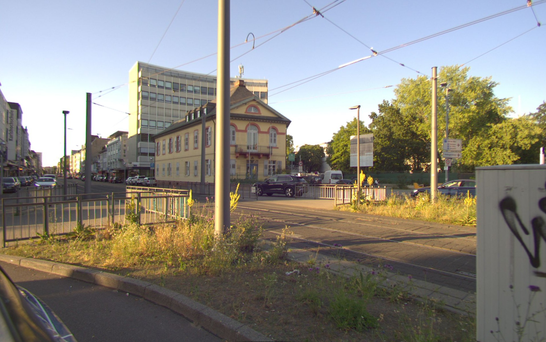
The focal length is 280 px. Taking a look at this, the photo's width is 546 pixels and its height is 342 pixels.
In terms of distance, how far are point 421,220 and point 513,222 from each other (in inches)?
94.4

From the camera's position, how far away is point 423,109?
5816 centimetres

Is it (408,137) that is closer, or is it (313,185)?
(313,185)

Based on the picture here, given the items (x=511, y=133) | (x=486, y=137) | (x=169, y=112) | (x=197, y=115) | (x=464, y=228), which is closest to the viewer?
(x=464, y=228)

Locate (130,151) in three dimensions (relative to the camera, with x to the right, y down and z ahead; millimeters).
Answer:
(-34660, -4489, 71256)

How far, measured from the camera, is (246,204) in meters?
15.7

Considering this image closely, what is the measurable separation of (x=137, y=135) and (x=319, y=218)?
217 feet

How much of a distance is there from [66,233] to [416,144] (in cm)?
5842

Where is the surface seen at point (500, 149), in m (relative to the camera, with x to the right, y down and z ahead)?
(39.06, -3.43, 47.88)

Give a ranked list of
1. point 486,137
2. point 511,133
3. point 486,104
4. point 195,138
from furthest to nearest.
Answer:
point 486,104, point 486,137, point 511,133, point 195,138

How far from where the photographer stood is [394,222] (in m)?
9.24

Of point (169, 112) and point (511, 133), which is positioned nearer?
point (511, 133)

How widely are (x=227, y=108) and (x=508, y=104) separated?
2396 inches

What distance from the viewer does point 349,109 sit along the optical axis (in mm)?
13678

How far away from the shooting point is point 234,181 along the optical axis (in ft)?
106

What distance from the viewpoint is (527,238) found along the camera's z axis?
699cm

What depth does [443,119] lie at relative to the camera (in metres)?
47.9

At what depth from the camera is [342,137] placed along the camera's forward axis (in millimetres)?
75571

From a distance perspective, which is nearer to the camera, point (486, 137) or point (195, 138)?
point (195, 138)

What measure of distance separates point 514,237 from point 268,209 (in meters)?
8.62

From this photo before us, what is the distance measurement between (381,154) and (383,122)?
29.2ft

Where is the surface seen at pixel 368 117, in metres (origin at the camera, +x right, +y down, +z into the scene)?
(22.06, -11.22, 62.56)

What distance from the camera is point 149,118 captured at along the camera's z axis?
2631 inches
